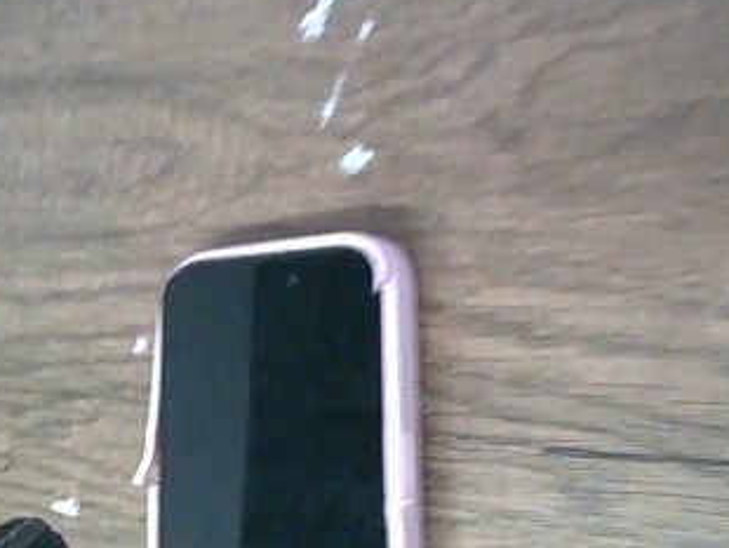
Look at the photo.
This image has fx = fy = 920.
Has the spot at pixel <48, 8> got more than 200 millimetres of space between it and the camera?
yes

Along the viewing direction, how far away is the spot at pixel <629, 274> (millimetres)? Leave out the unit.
205

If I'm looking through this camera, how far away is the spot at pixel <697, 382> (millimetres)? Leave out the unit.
194

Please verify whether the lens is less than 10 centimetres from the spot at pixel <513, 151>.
no

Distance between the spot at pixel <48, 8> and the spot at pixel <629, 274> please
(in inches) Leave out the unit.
8.7

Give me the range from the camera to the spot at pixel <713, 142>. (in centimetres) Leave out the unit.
19.9

